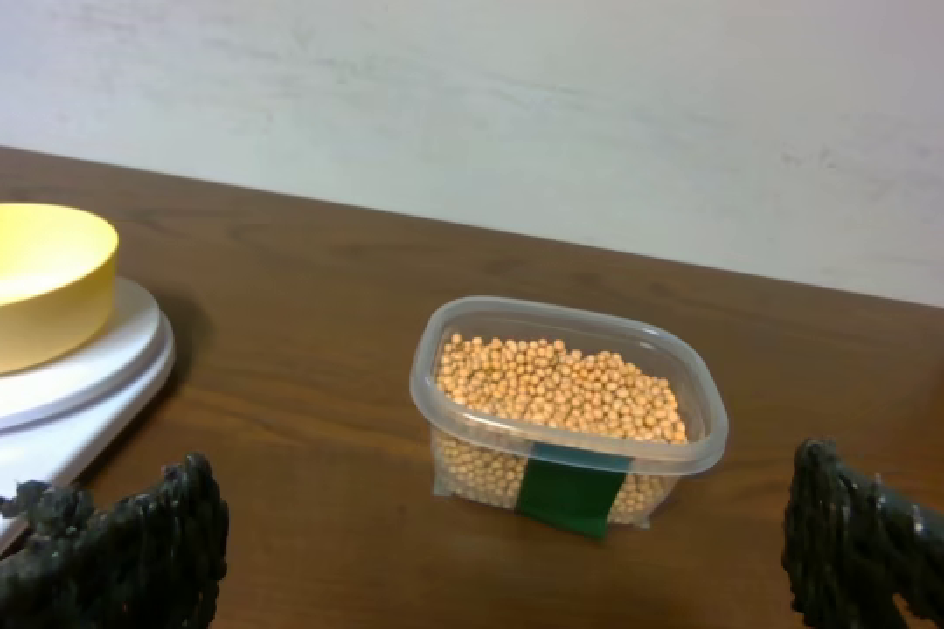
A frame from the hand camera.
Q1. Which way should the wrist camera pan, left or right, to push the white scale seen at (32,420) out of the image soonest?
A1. Right.

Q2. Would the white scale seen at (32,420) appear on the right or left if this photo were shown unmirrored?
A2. Left.

